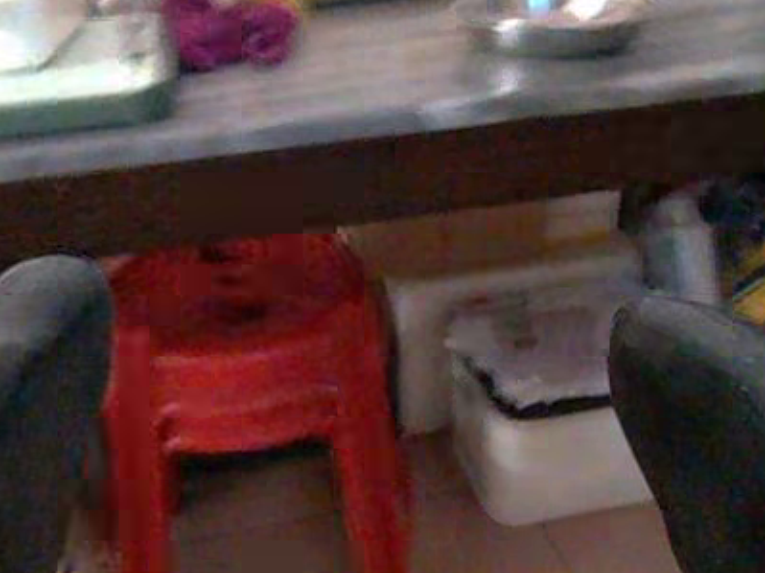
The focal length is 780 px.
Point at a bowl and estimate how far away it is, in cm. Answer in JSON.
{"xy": [591, 29], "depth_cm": 55.2}
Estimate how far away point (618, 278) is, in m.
1.12
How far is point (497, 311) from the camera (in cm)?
107.3
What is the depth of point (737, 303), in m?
1.06
